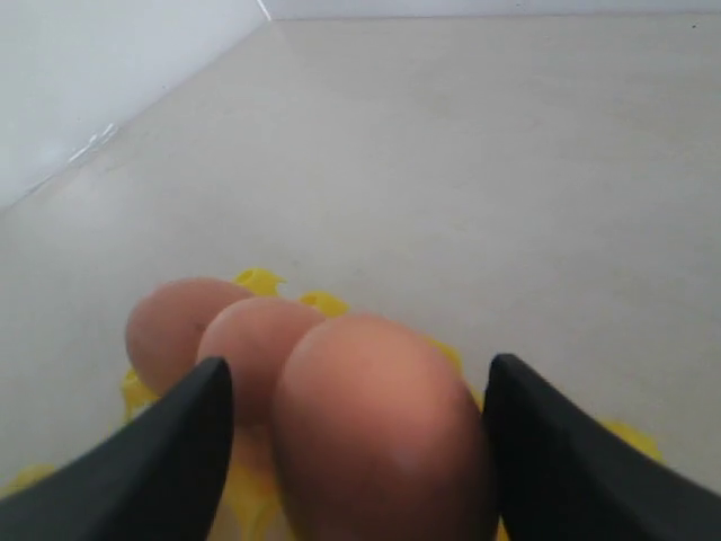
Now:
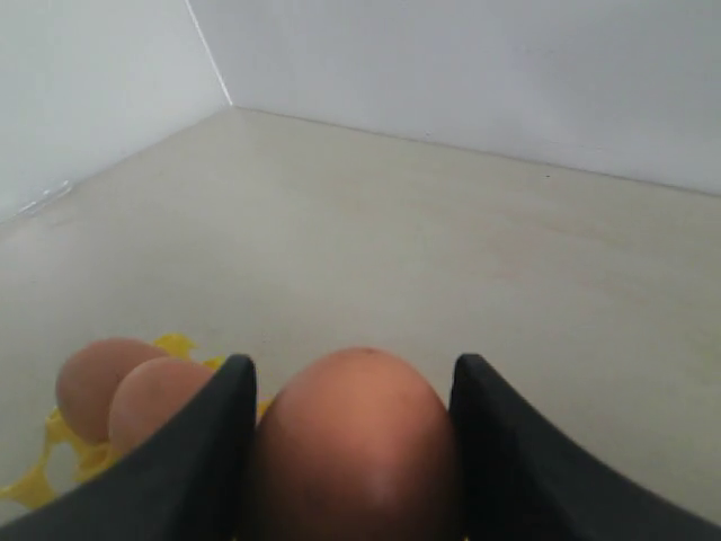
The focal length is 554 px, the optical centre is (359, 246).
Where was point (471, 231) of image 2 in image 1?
[597, 108]
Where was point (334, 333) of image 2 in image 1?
[438, 251]
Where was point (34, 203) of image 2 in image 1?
[82, 151]
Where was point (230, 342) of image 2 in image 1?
[312, 274]
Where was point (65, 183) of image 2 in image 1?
[110, 126]
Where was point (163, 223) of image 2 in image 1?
[217, 154]
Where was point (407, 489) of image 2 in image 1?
moved
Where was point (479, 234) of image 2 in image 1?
[609, 111]
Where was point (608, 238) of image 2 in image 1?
out of view
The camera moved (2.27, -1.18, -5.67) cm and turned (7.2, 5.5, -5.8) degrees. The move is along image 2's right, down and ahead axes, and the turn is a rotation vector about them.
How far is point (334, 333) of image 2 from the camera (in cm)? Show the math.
In image 1: (438, 251)
Lens distortion: small
With the camera's turn undone = (438, 251) rotated by (-7.2, -5.5, 5.8) degrees = (380, 326)
Parallax in x = 380 - 334 = 46 px
Pixels from centre = 380 - 359 = 21 px
Depth = (focal length * move right - pixels from centre * move ahead) / parallax = (554 * 2.27 - 21 * (-5.67)) / 46 = (1257.58 - (-119.07)) / 46 = 1376.65 / 46 = 29.9 cm
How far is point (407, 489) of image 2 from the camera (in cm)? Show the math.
In image 1: it moved, so can't triangulate
Estimated depth ~ 8.8 cm
